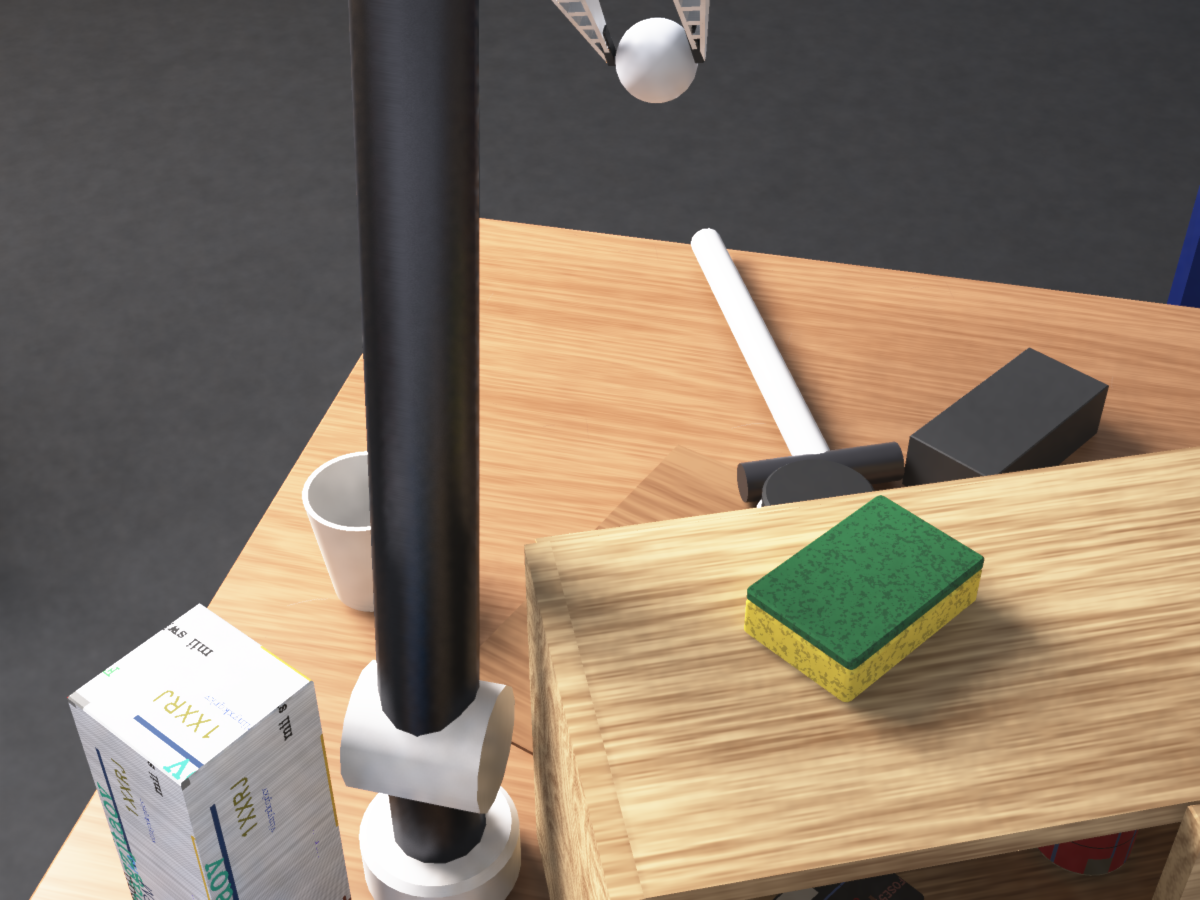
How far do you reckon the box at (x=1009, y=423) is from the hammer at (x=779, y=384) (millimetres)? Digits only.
163

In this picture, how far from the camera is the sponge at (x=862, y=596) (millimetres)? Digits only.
642

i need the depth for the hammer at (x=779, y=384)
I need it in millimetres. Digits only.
1110

